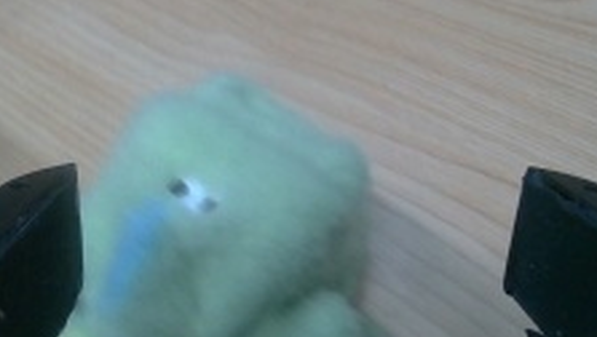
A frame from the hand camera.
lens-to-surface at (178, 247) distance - 5.1 in
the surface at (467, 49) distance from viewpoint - 8.9 in
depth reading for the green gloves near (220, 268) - 5.1 in
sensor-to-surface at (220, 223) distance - 5.2 in
